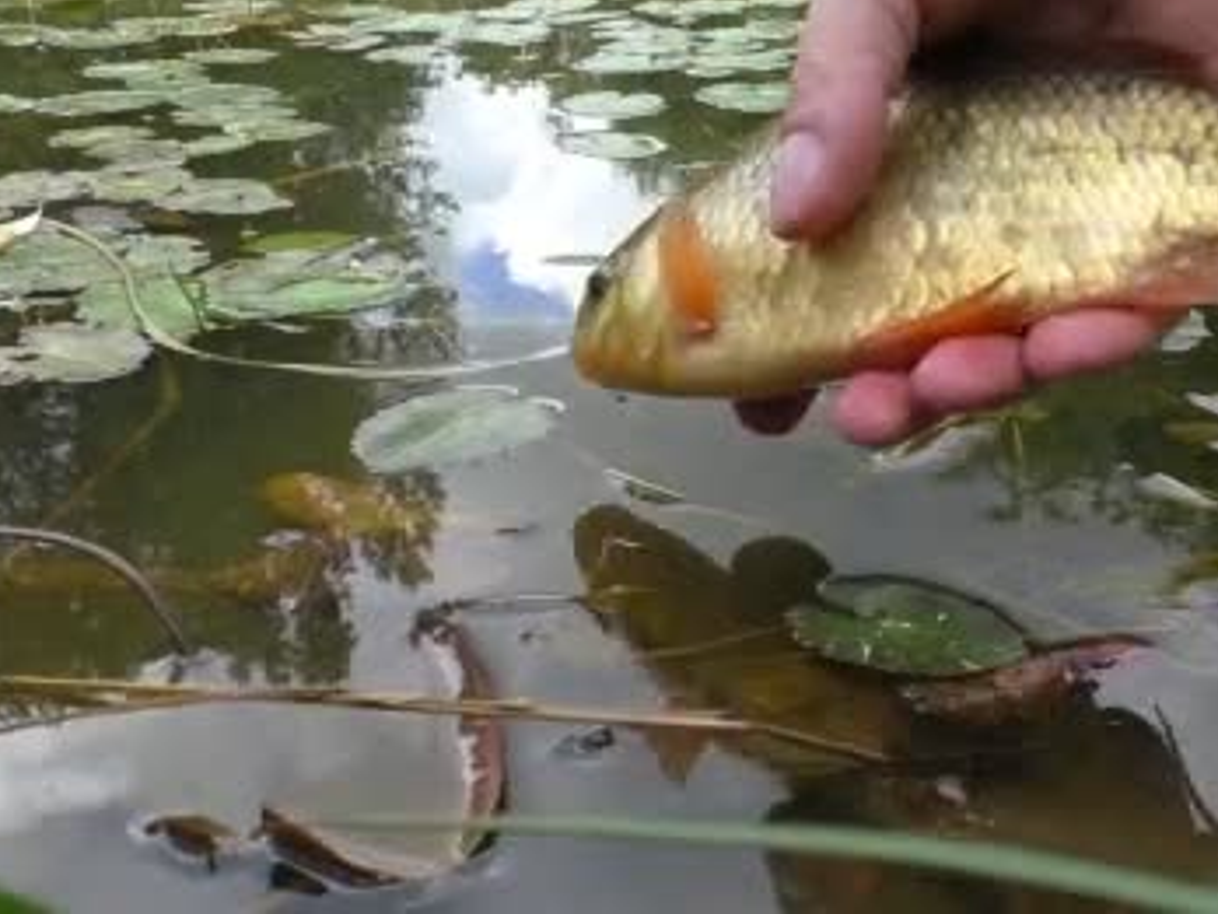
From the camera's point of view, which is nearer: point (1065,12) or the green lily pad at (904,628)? the green lily pad at (904,628)
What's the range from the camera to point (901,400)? about 60.2 cm
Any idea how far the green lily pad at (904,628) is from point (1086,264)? about 11.1 cm
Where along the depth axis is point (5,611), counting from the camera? about 56.8 cm
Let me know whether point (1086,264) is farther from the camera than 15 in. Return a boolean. true
